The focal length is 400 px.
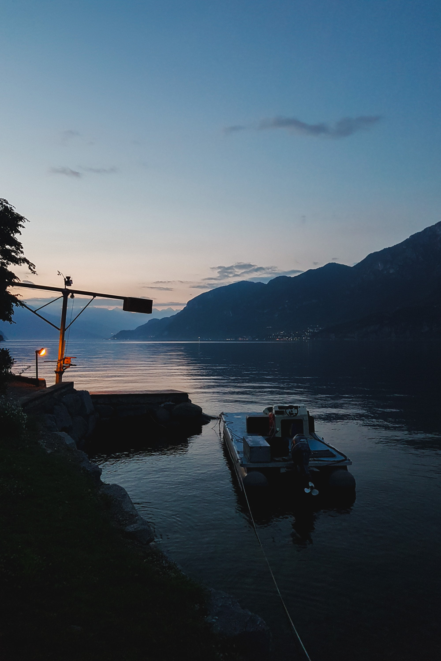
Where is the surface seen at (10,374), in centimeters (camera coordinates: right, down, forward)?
(-1657, 346, 3189)

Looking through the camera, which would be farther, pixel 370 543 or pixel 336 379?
pixel 336 379

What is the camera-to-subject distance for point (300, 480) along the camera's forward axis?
20.0 metres

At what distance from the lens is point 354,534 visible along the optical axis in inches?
648

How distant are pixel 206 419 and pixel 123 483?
737 inches

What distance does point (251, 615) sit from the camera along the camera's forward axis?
8773 millimetres

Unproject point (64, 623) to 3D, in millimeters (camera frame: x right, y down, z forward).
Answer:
(-2694, 5063, 6988)

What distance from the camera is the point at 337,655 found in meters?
9.73

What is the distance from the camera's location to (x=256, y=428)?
2783 cm

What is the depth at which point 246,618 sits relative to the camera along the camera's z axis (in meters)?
8.58

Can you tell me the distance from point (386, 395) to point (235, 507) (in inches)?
1723

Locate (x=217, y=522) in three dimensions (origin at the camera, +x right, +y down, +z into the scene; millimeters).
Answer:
(-124, 8337, 17516)

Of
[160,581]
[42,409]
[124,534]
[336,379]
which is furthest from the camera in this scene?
[336,379]

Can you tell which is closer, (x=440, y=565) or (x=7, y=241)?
(x=440, y=565)

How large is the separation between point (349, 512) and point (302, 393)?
40.8m

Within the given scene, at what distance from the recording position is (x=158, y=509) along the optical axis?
18844mm

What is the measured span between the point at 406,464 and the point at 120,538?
20.9 m

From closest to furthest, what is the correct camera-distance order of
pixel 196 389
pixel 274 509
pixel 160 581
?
1. pixel 160 581
2. pixel 274 509
3. pixel 196 389

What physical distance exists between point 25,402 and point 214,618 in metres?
20.3

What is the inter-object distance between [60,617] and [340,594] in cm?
876

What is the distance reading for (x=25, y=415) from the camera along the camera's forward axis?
20.9 m

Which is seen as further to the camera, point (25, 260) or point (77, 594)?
point (25, 260)

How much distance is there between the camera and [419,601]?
11.9 metres
